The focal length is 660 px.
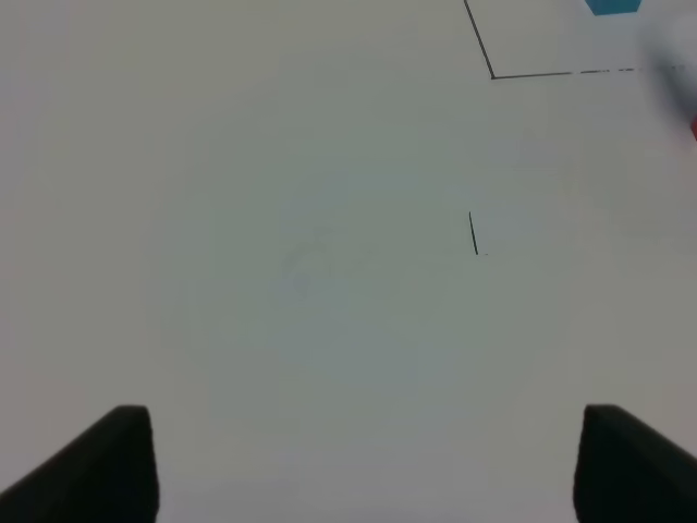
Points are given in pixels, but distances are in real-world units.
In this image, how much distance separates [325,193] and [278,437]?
0.587 feet

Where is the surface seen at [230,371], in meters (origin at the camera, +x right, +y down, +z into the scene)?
(-0.070, 0.059, 0.373)

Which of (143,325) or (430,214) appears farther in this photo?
(430,214)

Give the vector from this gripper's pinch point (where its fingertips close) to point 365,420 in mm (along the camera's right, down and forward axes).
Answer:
(2, 53, 234)

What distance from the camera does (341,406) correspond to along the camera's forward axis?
1.187ft

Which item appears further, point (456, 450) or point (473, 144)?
point (473, 144)

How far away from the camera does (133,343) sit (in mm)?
381

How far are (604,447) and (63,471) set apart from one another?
8.6cm

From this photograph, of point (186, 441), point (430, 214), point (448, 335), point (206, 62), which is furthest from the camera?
point (206, 62)

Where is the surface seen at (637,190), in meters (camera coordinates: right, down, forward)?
(0.199, -0.053, 0.469)

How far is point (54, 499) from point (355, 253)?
34.0 cm

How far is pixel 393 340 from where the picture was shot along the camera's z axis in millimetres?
388

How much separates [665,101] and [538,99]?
10.2 cm

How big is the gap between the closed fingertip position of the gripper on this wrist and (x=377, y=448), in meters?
0.234

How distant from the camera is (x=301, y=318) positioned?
39.5cm

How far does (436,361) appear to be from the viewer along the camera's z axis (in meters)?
0.381

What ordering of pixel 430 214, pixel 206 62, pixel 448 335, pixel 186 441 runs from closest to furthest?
pixel 186 441
pixel 448 335
pixel 430 214
pixel 206 62

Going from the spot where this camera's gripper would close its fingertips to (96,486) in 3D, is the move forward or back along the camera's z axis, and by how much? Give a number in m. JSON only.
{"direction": "back", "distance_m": 0.022}

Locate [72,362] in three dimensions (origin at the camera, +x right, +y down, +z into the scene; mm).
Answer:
(-158, 54, 373)

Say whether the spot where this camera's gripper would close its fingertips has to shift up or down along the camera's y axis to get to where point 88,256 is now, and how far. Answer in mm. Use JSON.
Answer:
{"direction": "up", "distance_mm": 36}

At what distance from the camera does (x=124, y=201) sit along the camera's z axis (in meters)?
0.449

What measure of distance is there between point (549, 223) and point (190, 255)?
0.239 m

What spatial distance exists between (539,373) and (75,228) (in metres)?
0.304

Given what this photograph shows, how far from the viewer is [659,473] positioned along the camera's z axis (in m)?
0.100

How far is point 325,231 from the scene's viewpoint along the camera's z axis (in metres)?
0.438

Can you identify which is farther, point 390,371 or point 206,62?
point 206,62

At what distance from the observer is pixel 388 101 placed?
0.521 metres
